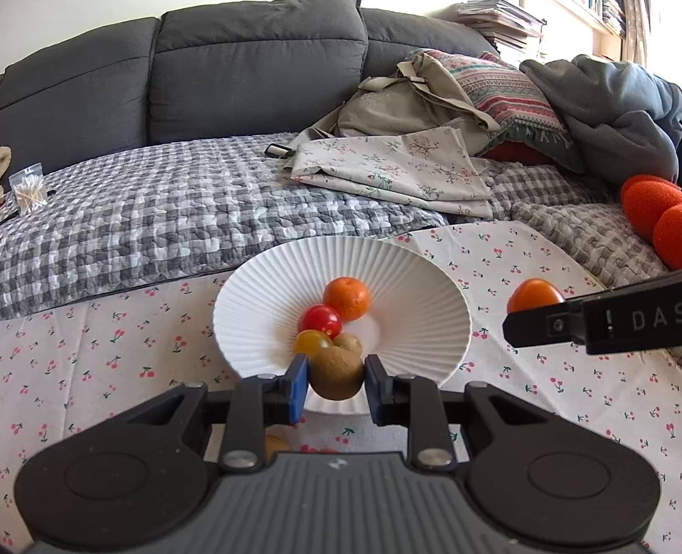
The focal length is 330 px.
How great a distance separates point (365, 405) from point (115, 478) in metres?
0.170

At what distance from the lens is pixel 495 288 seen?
1.178ft

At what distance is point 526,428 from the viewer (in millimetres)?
62

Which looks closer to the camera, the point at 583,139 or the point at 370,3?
the point at 583,139

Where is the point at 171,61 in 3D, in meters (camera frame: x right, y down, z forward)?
(-0.447, -0.575, 0.656)

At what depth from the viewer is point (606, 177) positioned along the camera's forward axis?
56.4 cm

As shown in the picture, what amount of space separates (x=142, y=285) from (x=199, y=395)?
0.314 metres

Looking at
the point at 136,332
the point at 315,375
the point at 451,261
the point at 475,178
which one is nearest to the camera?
the point at 315,375

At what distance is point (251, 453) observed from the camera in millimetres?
61

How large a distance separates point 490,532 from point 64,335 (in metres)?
0.399

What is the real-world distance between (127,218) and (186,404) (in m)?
0.372

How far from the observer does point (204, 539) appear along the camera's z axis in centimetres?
3.6

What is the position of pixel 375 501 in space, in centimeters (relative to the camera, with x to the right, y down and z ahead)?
(0.6, 3.8, 4.7)

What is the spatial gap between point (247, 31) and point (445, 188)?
0.686 m

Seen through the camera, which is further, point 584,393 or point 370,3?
point 370,3

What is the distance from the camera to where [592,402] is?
224mm

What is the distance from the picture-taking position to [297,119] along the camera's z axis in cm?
76.2

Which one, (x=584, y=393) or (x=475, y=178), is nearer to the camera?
(x=584, y=393)

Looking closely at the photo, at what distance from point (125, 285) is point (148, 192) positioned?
15.1 cm

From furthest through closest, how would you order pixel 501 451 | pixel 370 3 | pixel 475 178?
pixel 370 3 → pixel 475 178 → pixel 501 451

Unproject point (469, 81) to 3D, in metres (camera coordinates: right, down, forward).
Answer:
(0.291, -0.443, 0.613)

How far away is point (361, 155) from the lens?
557 mm

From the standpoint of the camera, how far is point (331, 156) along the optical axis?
528mm
